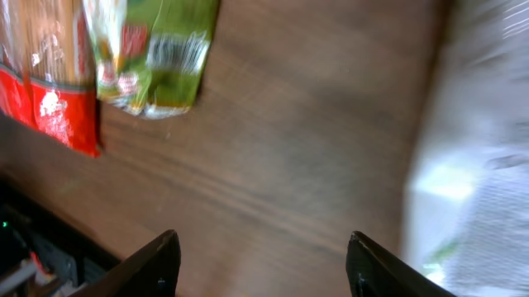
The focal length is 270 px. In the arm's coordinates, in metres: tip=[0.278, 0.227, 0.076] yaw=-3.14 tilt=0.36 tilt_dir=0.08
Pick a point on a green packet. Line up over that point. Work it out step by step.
Green packet: at (151, 34)
Spot straight below the gripper: (310, 147)
Offset right in the picture ≈ -0.078 m
Offset up in the picture ≈ 0.066 m
Picture right, in the arm's axes = (cos(yaw), sin(yaw)) = (cos(-3.14), sin(-3.14)) = (-1.000, -0.002)
Picture up, in the arm's axes = (-sin(yaw), cos(yaw)) = (0.002, -1.000)
Move = offset right * picture right + offset up * picture up = -0.078 * (-1.000, -0.002) + 0.066 * (0.002, -1.000) = (0.078, -0.066) m
Goal = tip + move = (0.278, 0.227) + (0.078, -0.066) = (0.356, 0.161) m
Length of the move = sqrt(0.078^2 + (-0.066)^2) = 0.102 m
Already lined up (within 0.02 m)? 0.102 >= 0.02, so no
